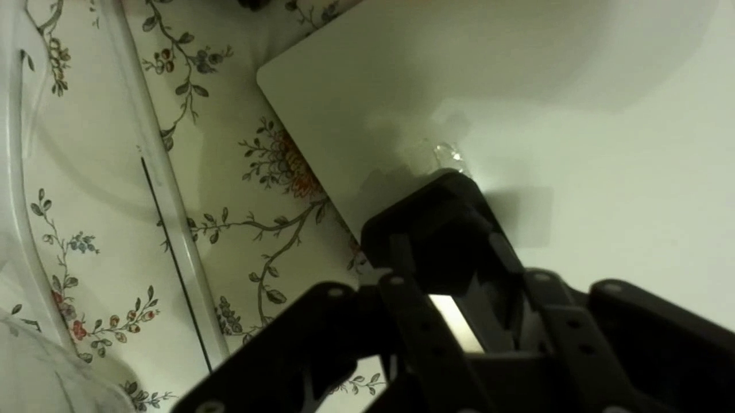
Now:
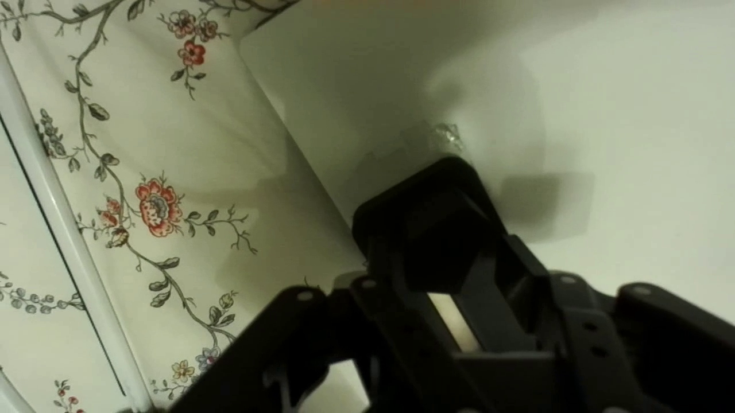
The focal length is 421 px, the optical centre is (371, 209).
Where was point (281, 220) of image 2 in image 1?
hidden
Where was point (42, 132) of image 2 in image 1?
[219, 313]
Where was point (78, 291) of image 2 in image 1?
out of view
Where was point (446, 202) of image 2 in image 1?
moved
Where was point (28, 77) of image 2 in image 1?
[213, 269]
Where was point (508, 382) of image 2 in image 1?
on the gripper
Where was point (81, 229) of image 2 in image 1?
hidden
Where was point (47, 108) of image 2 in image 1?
[227, 293]
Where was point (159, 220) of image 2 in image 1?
hidden
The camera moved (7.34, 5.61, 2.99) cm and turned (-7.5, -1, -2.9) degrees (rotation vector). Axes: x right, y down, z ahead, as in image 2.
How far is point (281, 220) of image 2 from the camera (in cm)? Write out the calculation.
Match in image 1: hidden, so can't triangulate
Depth by eye ≈ 20.6 cm
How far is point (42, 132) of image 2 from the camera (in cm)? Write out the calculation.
Match in image 1: (219, 313)
Lens distortion: small
Corrected for the turn = (219, 313) rotated by (7.5, 1, 2.9) degrees = (227, 248)
Parallax in x = 227 − 42 = 185 px
Pixels from centre = 227 − 371 = -144 px
Depth = (focal length × move right − pixels from centre × move ahead) / parallax = (421 × 7.34 − (-144) × 2.99) / 185 = (3090.14 − (-430.56)) / 185 = 3520.7 / 185 = 19.0 cm
